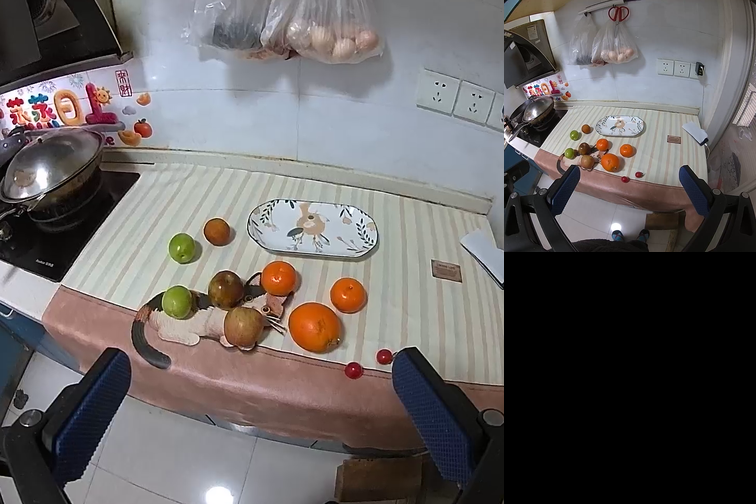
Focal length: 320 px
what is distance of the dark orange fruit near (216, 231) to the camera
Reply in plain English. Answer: About 25.4 inches from the camera.
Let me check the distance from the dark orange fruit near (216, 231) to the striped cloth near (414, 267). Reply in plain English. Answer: 16.6 inches
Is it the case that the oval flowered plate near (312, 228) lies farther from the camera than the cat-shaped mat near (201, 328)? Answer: yes
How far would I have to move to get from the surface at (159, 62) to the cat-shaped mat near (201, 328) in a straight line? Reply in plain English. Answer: About 25.0 inches apart.
